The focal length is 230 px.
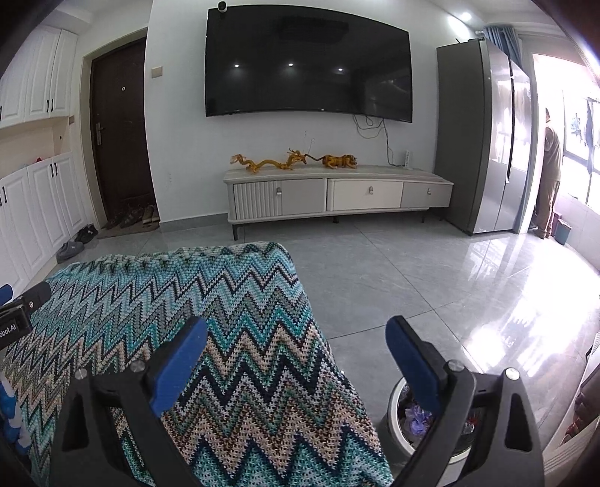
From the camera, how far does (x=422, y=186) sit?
1.55 m

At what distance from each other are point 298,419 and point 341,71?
178.6 centimetres

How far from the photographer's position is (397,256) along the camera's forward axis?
4.201 feet

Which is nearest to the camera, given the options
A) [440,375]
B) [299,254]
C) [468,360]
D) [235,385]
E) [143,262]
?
[440,375]

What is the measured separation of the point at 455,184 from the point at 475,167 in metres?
0.28

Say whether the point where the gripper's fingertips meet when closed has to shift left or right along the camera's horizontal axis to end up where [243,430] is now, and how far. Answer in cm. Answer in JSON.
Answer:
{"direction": "left", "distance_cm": 4.8}

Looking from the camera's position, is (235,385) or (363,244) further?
(363,244)

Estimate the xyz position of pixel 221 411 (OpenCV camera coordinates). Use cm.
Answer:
(-7.0, 14.8, 16.8)

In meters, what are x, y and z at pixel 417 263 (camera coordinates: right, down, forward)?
(0.699, 0.067, 1.204)

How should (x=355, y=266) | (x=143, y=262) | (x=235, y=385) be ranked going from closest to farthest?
1. (x=235, y=385)
2. (x=143, y=262)
3. (x=355, y=266)

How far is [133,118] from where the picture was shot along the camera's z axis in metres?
1.54

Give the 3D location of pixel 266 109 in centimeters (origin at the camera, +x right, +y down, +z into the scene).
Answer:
(-19.7, -93.2, 128.8)

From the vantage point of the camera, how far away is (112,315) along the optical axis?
0.844 feet

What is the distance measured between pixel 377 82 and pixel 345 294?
1520 mm

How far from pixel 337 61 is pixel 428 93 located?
92.3cm

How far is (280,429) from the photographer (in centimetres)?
15.6

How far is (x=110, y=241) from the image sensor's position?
5.059ft

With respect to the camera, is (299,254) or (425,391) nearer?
(425,391)

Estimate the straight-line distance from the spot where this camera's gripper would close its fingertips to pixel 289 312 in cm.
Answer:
16.0

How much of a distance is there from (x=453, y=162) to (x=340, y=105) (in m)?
1.10

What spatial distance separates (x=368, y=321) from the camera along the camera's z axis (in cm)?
86.6

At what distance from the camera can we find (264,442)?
14.4 centimetres

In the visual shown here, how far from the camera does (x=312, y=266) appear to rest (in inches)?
47.50

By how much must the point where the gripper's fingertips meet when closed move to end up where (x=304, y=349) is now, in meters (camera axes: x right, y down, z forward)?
(0.007, 0.068, 0.105)

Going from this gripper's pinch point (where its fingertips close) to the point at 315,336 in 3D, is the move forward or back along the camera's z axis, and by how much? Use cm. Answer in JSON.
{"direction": "forward", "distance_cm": 12.8}

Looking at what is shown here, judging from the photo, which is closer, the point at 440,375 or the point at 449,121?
the point at 440,375

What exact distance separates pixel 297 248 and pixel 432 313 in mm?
831
